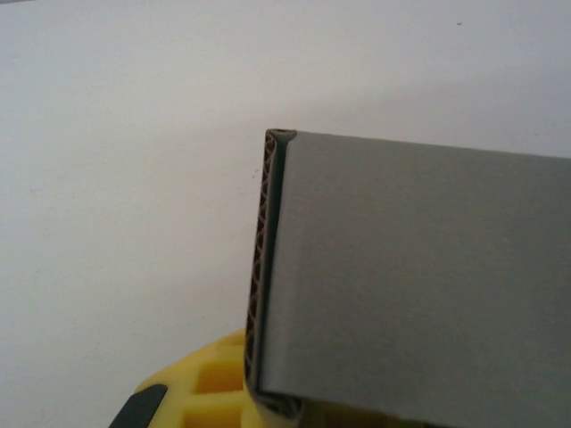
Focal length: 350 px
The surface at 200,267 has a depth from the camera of 0.152 m.
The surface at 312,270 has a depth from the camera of 0.064 m.
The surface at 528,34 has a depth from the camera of 0.228 m.
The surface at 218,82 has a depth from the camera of 0.217 m.
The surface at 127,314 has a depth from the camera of 0.143 m.
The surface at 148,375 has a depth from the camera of 0.130 m.
